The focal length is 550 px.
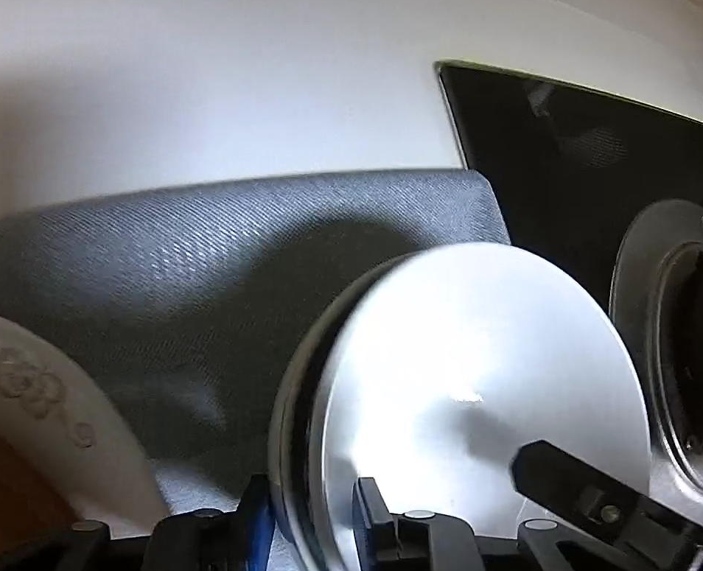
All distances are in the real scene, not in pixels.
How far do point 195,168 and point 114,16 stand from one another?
91 mm

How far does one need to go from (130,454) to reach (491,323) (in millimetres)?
112

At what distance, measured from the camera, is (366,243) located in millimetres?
207

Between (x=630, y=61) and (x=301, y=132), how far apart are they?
26.8 cm

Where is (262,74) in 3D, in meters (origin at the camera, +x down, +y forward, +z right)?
(-0.092, 0.225, -0.037)

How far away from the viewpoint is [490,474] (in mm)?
170

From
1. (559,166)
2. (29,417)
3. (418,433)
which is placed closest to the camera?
(29,417)

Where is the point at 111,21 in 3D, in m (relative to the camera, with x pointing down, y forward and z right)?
(-0.121, 0.209, -0.103)

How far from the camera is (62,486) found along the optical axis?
130mm

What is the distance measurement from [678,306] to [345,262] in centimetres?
19.3

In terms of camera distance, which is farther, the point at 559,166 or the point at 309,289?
the point at 559,166

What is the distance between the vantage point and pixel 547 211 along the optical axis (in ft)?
0.844

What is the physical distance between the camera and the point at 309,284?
196 mm

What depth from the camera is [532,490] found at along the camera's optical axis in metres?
0.154

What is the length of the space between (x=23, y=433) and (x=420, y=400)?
11.8 cm

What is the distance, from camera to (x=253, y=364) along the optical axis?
0.182 metres

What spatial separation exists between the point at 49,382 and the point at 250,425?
0.069 meters

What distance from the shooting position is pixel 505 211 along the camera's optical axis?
9.72 inches

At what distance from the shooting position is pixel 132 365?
0.168 m

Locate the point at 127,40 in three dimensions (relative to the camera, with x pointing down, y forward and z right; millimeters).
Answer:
(-109, 208, -94)

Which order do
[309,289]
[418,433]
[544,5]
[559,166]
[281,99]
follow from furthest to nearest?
[544,5] → [559,166] → [281,99] → [309,289] → [418,433]

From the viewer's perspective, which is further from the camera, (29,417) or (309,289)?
(309,289)

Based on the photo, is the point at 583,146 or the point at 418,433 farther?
the point at 583,146
